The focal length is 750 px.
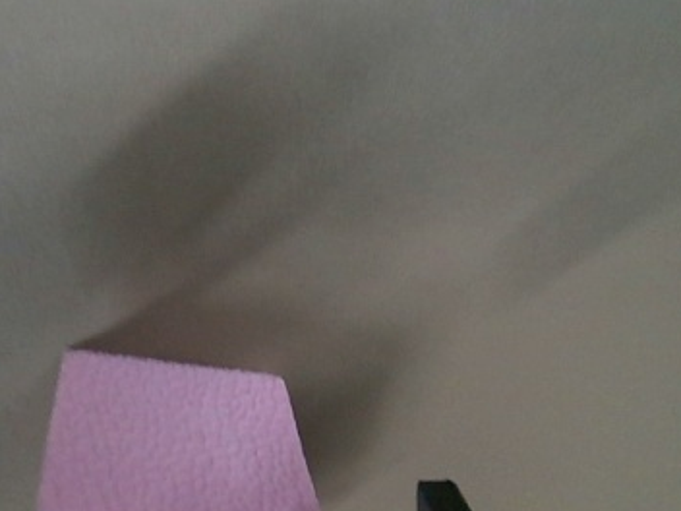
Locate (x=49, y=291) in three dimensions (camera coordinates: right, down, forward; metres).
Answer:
(-0.073, 0.009, 0.180)

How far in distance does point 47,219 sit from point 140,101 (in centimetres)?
3.7

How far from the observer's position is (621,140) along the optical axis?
197 millimetres

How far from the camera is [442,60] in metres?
0.177

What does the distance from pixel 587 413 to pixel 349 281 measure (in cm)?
8.9

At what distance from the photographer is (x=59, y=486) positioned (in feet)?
0.460

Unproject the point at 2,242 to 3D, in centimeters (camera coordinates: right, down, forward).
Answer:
(-8.1, -0.3, 17.2)

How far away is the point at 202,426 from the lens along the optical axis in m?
0.171

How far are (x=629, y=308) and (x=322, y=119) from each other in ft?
0.349

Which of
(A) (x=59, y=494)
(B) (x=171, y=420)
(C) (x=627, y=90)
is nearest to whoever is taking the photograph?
(A) (x=59, y=494)

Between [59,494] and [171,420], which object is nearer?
[59,494]

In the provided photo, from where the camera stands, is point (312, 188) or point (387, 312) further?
point (387, 312)

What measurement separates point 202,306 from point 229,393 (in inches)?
0.91

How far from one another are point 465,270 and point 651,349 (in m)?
0.066

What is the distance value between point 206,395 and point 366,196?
0.063m

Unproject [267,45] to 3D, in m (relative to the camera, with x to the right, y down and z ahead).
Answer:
(-0.016, -0.047, 0.167)

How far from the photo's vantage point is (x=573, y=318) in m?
0.219

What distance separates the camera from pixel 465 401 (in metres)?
0.223

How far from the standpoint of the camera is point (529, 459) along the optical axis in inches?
9.39

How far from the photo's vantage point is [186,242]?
7.19 inches

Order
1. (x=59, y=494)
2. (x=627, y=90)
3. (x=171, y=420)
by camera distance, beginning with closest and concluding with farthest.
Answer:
(x=59, y=494) < (x=171, y=420) < (x=627, y=90)

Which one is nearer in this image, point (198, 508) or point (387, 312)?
point (198, 508)

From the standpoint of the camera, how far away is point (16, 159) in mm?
165
